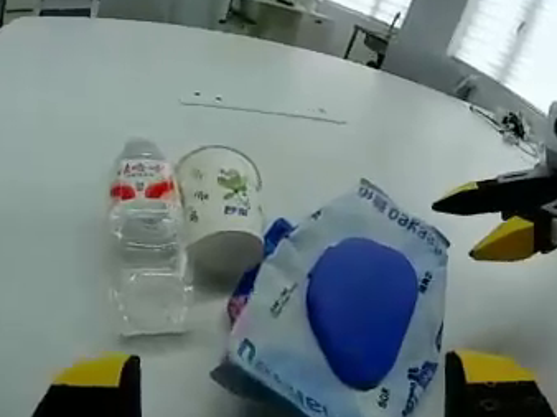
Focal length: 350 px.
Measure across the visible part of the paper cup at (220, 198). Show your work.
Actual size ≈ 10.5 cm
Edge pixels: (213, 146), (232, 284)
Apparent size = sqrt((232 - 213)^2 + (284 - 146)^2) = 139 px
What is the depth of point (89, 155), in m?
0.31
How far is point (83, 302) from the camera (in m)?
0.19
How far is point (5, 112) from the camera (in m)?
0.31
